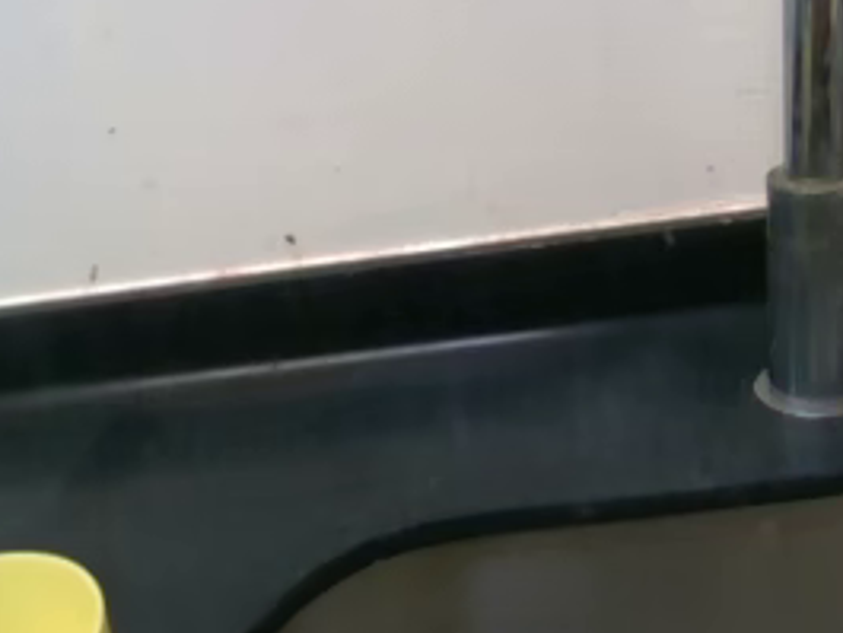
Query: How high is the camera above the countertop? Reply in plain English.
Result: It's 24.4 cm up.
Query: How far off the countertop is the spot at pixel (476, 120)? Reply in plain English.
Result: It's 10.8 cm up.
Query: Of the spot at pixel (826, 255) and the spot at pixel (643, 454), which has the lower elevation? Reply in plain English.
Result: The spot at pixel (643, 454) is lower.
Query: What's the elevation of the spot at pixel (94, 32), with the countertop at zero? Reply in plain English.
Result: Its height is 17.3 cm.
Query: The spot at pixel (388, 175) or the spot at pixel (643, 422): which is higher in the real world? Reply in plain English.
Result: The spot at pixel (388, 175) is higher.
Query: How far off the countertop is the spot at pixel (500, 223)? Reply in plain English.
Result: It's 5.5 cm up.
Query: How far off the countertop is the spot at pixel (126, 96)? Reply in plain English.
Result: Its height is 14.3 cm.
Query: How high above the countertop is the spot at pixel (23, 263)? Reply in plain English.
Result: It's 6.9 cm up.
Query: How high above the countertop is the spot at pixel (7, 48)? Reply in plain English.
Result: Its height is 17.2 cm.
